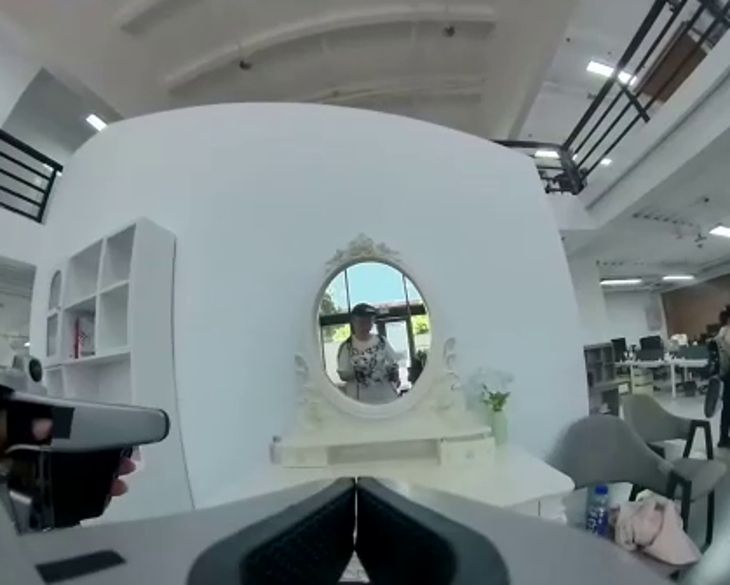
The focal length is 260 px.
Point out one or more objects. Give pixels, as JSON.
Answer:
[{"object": "mirror", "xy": [373, 321]}]

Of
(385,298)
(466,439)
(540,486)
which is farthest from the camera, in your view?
(385,298)

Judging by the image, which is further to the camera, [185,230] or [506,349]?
[185,230]

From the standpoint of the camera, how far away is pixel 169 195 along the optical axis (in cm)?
131.4

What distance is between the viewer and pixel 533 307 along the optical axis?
1.019 m

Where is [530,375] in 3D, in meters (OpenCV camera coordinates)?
(0.680, 0.312, 0.939)

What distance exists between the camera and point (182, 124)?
4.918 ft

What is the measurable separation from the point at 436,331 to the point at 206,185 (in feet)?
4.573

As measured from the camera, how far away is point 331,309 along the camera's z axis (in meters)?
1.059

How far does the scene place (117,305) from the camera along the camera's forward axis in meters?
1.024

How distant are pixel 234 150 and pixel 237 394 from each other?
131.2 cm

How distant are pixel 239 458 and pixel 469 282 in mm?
1235

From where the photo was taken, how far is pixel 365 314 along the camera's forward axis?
104.9cm

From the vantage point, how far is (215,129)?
56.55 inches

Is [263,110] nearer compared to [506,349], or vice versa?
[506,349]

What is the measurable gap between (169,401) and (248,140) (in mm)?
1446

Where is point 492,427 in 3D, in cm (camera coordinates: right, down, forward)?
(47.5, 47.6, 82.7)

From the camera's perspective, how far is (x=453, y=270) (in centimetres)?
106.4
